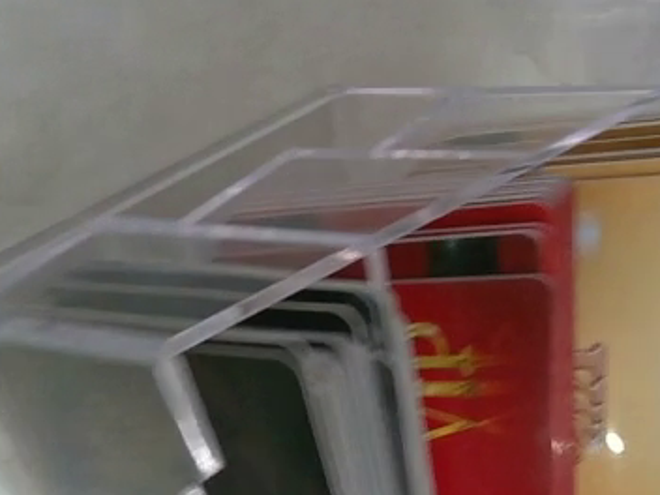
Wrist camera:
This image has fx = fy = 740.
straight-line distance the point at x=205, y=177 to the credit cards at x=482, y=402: 2.7 inches
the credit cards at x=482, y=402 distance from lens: 5.1 inches
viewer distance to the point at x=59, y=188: 4.9 inches
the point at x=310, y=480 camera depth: 4.2 inches
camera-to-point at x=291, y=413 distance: 4.0 inches
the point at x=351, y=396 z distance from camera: 4.0 inches
